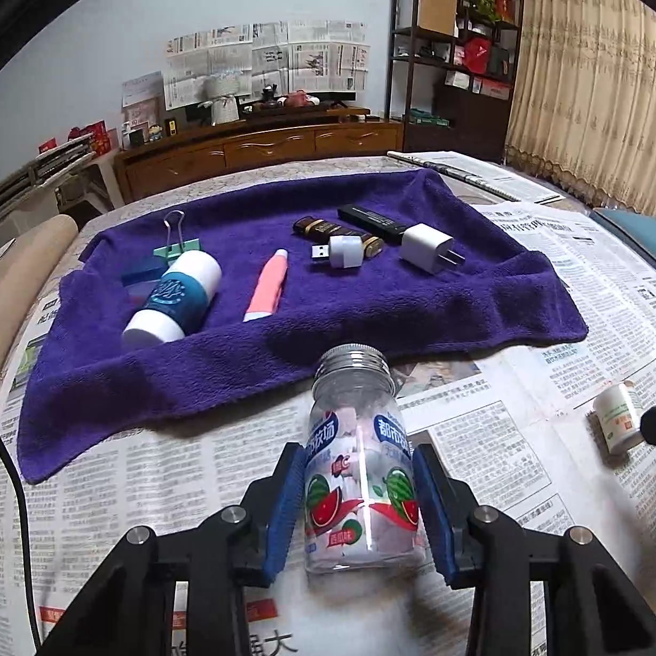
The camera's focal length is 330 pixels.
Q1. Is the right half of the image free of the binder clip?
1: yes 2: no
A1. 1

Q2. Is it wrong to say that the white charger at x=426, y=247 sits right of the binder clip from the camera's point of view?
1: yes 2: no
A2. 2

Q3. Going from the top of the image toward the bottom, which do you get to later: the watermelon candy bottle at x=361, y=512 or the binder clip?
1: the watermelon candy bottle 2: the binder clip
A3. 1

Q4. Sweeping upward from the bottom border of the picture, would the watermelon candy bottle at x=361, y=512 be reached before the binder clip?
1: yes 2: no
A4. 1

